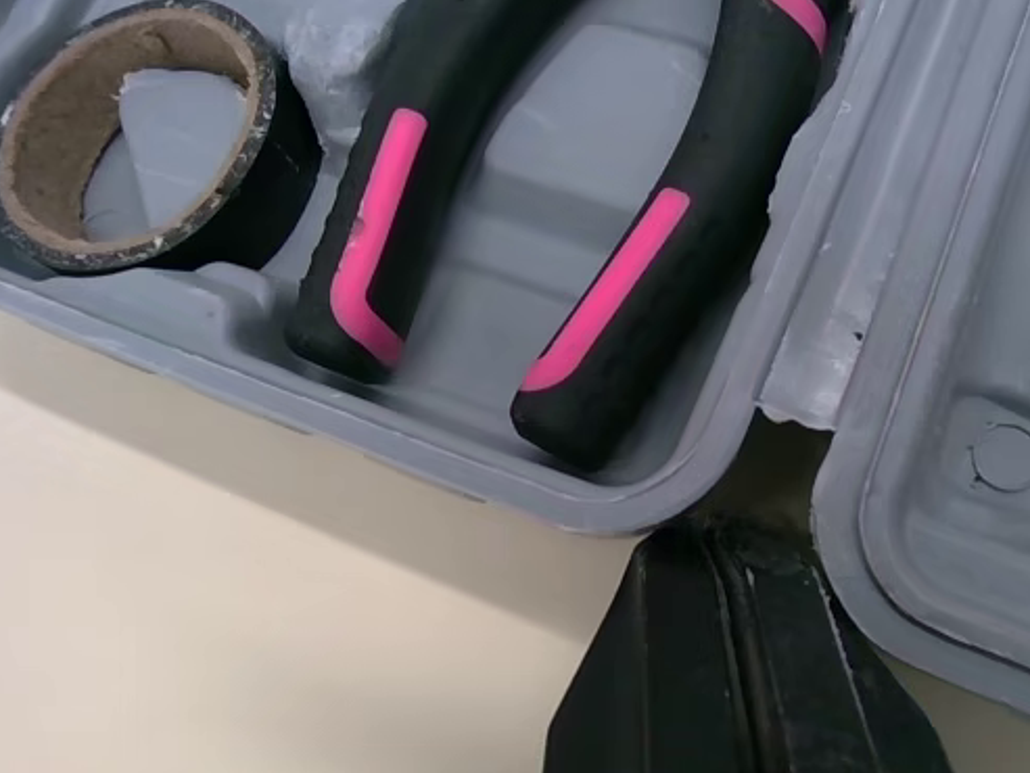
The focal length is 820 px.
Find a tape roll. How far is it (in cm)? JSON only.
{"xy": [61, 124], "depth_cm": 11.1}
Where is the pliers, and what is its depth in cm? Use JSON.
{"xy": [475, 19], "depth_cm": 10.7}
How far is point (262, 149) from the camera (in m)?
0.105
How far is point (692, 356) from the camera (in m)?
0.097
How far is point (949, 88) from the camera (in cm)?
9.6
